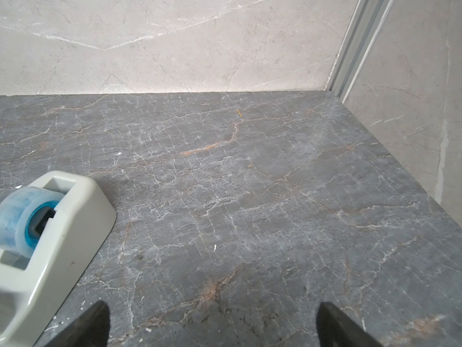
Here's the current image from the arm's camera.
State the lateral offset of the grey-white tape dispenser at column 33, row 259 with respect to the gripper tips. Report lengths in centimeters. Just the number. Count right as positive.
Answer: -12.4
